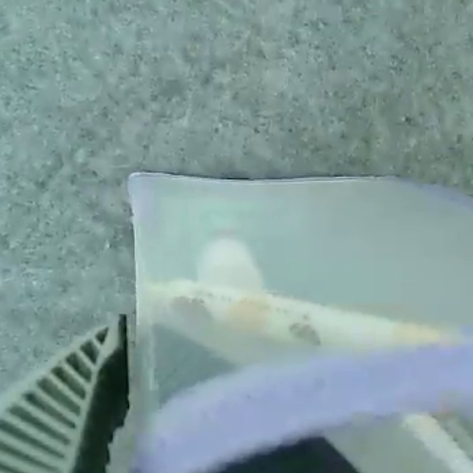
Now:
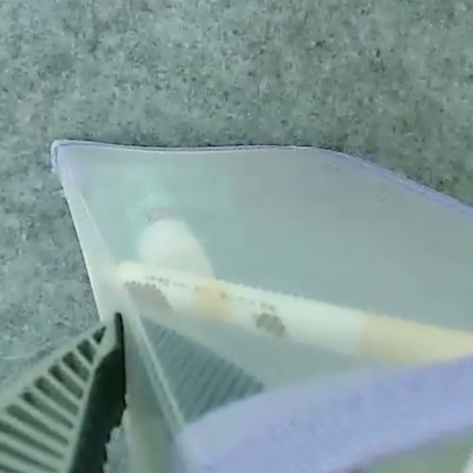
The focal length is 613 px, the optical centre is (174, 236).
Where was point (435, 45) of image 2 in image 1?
out of view
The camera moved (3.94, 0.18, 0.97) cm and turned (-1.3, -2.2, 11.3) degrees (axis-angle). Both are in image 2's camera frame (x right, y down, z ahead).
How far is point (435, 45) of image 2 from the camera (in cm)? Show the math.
In image 1: out of view, so can't triangulate
Depth by eye ~ 25.7 cm
